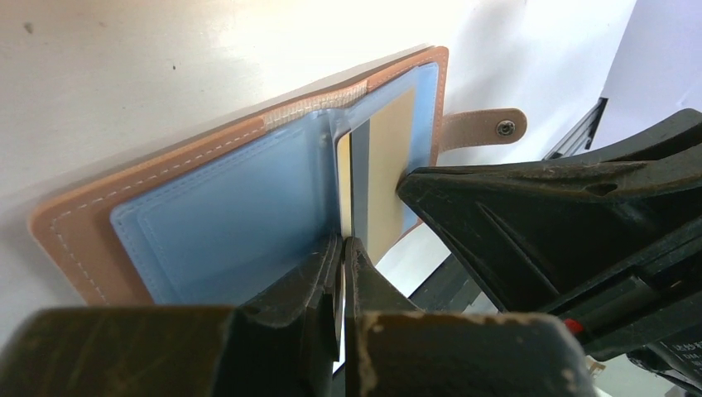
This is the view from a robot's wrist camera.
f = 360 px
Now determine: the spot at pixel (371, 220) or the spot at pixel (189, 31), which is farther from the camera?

The spot at pixel (371, 220) is deeper.

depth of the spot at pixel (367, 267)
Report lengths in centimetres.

Estimated at 10.4 cm.

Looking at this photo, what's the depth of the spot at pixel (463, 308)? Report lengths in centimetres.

The depth is 40.5 cm.

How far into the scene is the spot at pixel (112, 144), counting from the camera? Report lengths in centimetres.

The camera is 8.1 cm from the spot at pixel (112, 144).

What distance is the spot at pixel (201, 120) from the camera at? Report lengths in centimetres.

The depth is 9.4 cm.

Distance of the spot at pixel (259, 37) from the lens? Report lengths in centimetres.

9.7 cm or so.

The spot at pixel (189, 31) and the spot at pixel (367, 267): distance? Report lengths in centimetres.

Estimated: 7.5 cm.

